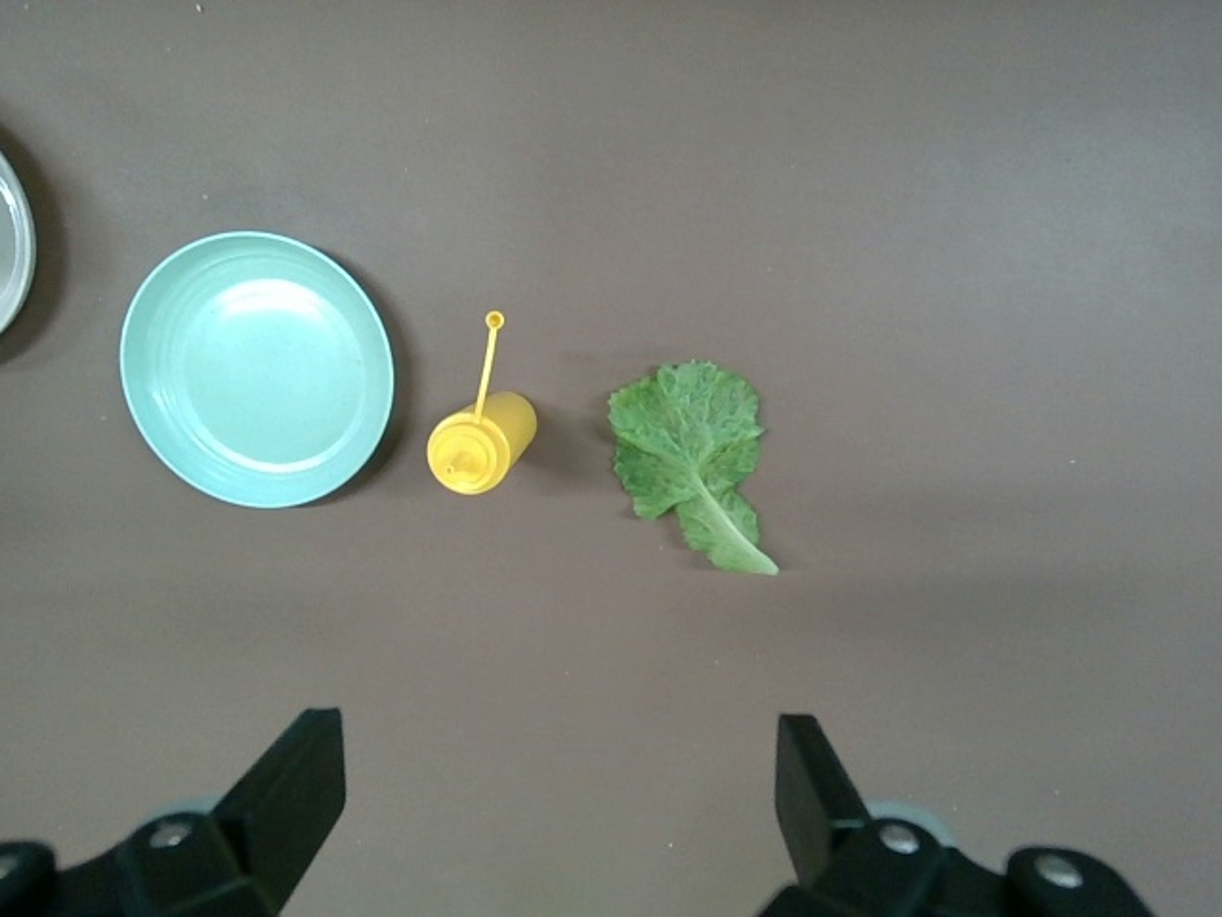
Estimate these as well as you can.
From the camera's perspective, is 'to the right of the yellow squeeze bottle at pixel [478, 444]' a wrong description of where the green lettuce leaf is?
no
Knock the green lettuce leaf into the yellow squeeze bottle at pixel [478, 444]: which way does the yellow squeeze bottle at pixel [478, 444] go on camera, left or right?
left
